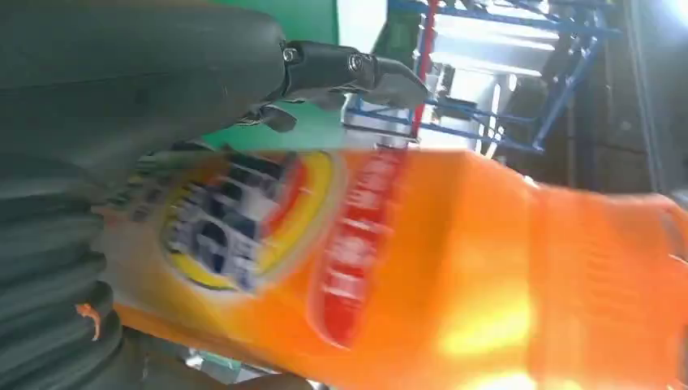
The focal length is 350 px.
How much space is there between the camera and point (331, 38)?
906 mm
